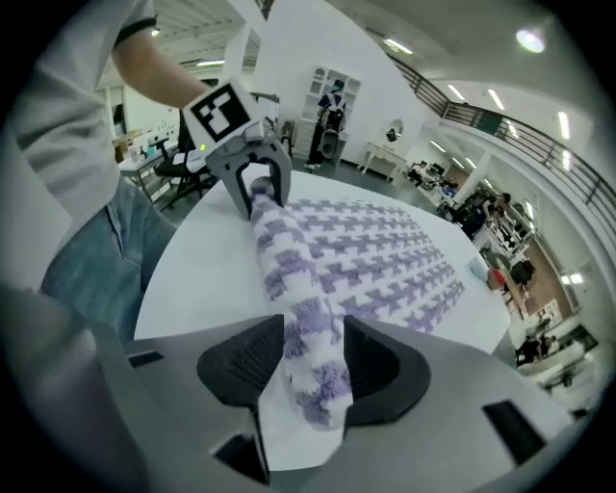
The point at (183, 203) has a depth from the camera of 123.1 centimetres.
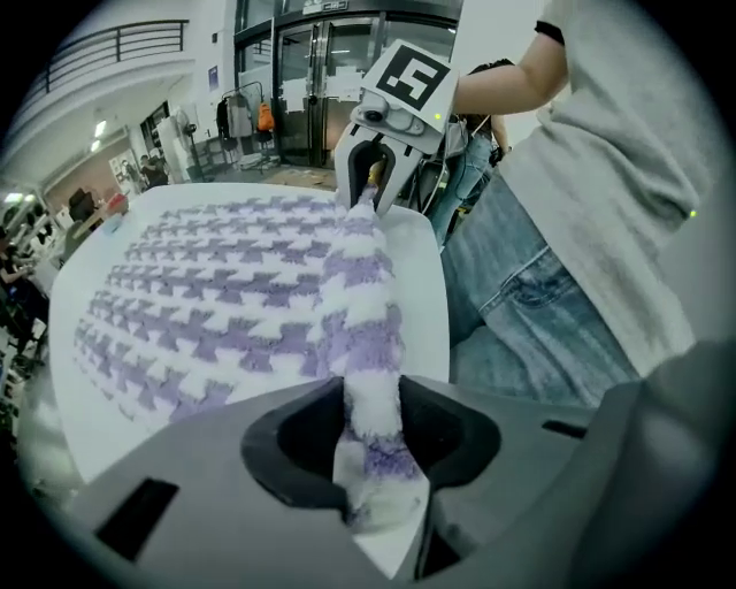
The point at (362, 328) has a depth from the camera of 10.5 centimetres.
